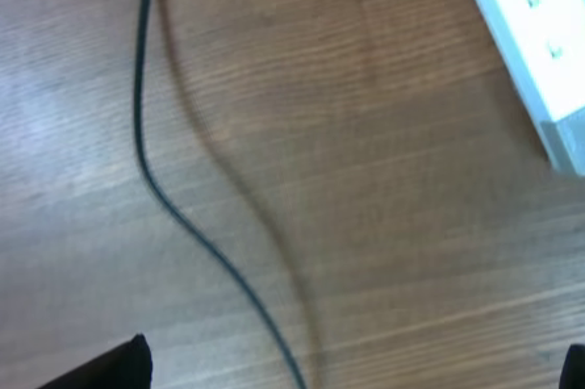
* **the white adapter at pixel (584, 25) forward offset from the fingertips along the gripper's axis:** 11.6 centimeters
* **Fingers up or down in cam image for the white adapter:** up
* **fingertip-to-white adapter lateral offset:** right by 9.2 centimeters
